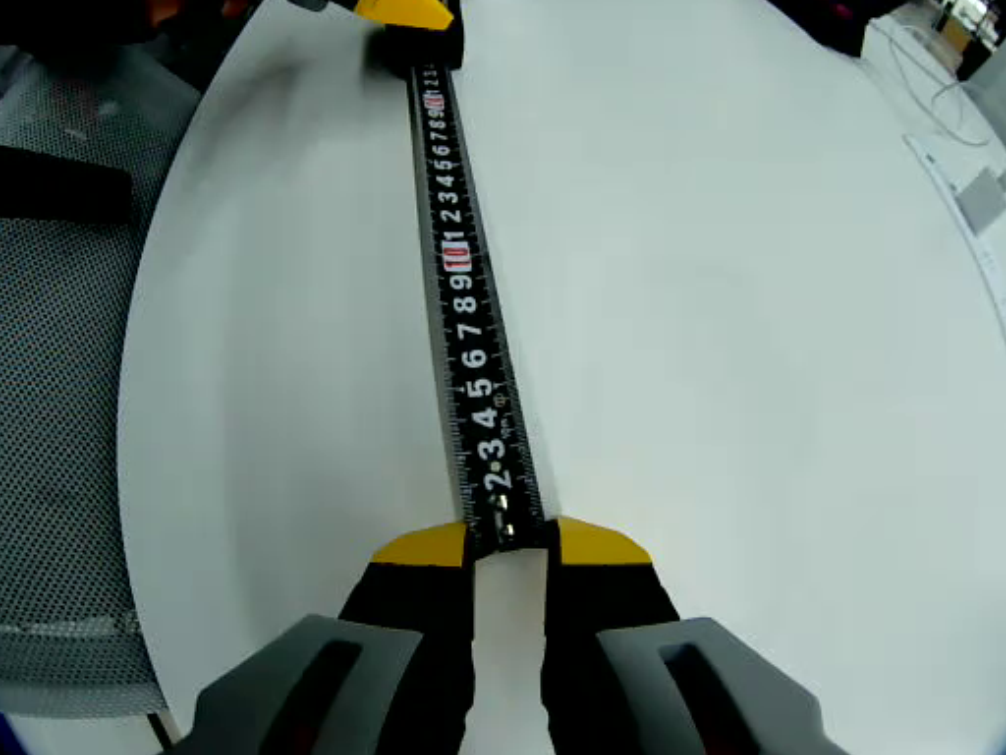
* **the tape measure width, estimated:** 1 in
